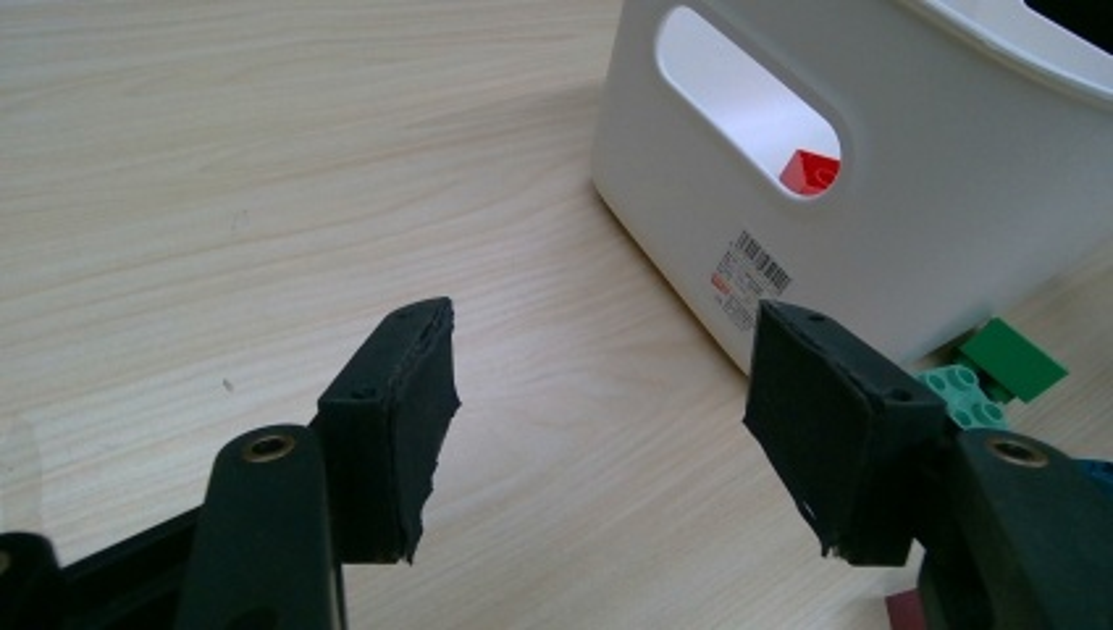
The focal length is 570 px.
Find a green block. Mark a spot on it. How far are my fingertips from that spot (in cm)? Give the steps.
Where the fingertips would meet: pixel (604, 352), depth: about 11.4 cm
Green block: pixel (998, 353), depth: about 23.4 cm
Ahead = object depth - fingertip depth = 23.4 - 11.4 = 12.0 cm
Right of the fingertips: about 17.4 cm
Down from the fingertips: about 0.8 cm
Straight-line distance = sqrt(ahead^2 + right^2 + down^2) = sqrt(12.0^2 + 17.4^2 + 0.8^2) = 21.2 cm
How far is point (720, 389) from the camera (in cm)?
23.5
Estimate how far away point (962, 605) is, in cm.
6.2
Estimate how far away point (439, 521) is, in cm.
18.6
